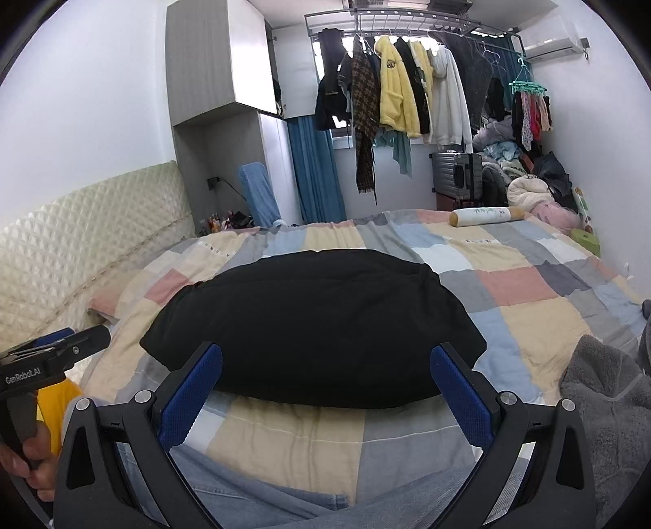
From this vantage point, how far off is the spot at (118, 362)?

45.0 centimetres

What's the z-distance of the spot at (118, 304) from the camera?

63.9 centimetres

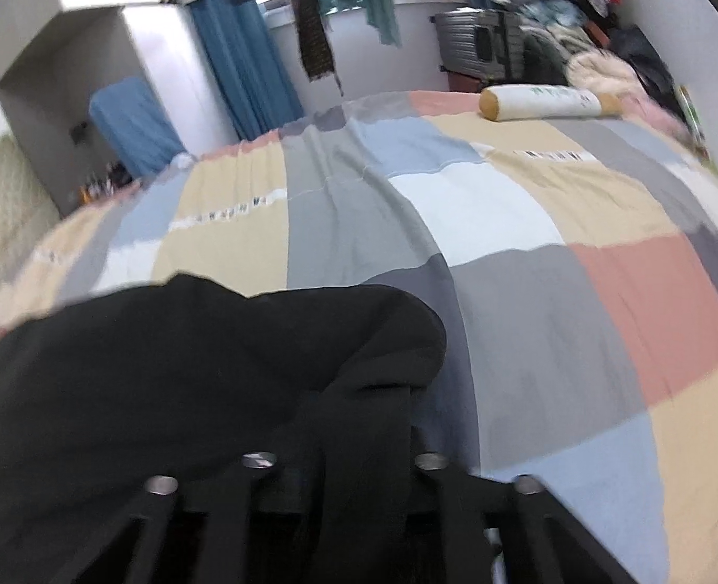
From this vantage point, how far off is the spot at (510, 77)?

123.7 centimetres

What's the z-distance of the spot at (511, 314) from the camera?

23.3 centimetres

